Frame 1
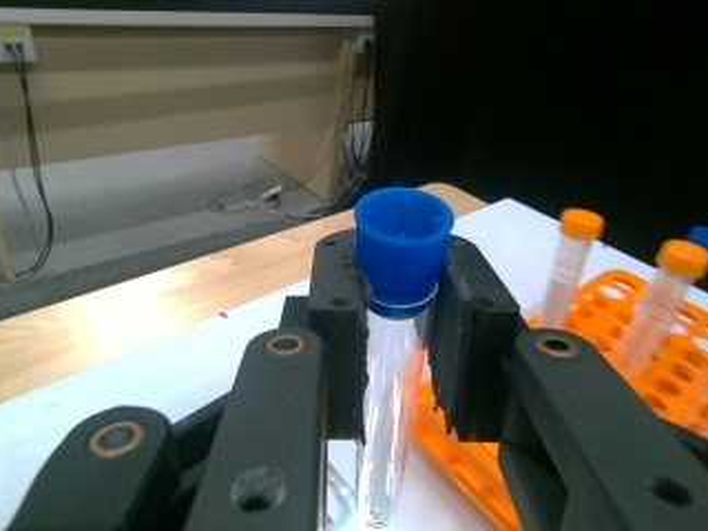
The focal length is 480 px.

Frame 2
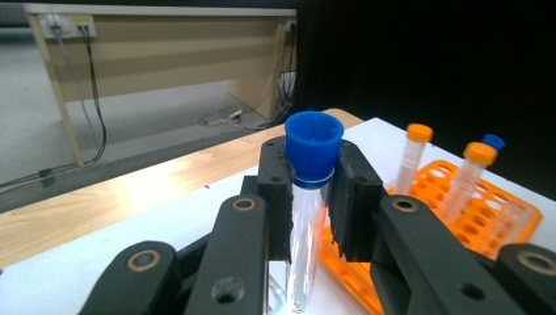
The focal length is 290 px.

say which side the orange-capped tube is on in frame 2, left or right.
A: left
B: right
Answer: B: right
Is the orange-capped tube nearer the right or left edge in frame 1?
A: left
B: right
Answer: B: right
